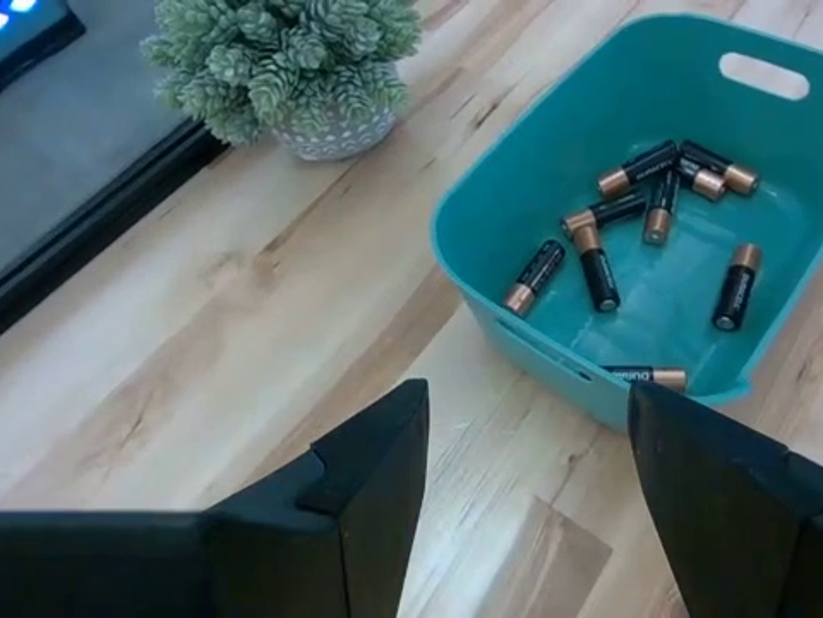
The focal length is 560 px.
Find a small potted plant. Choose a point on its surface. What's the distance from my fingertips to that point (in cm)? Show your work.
Where the fingertips would meet: at (531, 412), depth ≈ 11.0 cm
Small potted plant: at (278, 66), depth ≈ 28.4 cm
Ahead = object depth - fingertip depth = 28.4 - 11.0 = 17.4 cm
Right of the fingertips ≈ -11.4 cm
Down from the fingertips ≈ -14.7 cm
Total distance = √(ahead² + right² + down²) = √(17.4² + (-11.4)² + (-14.7)²) = 25.5 cm
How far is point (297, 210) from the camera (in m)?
0.36
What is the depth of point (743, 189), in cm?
32.0
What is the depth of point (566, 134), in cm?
29.9
